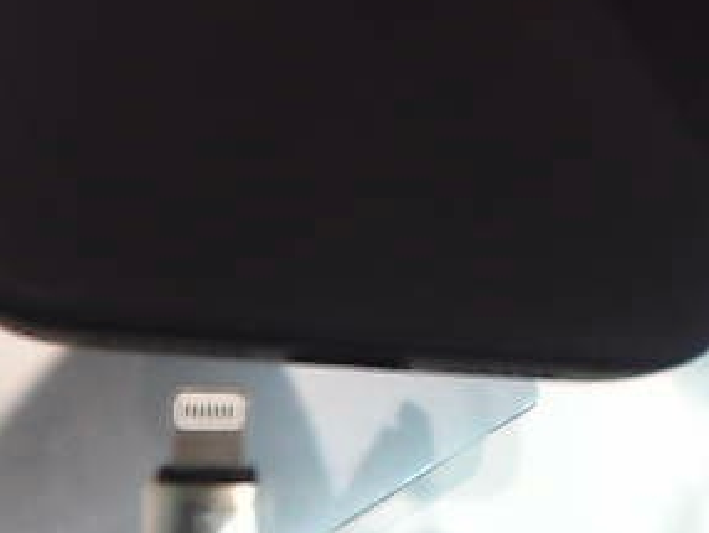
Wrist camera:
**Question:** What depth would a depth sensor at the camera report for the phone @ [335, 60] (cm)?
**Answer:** around 10.0 centimetres

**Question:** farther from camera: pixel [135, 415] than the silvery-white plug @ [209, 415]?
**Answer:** yes

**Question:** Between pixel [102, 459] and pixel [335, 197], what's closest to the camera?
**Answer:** pixel [335, 197]

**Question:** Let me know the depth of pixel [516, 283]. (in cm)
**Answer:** around 10.2 centimetres

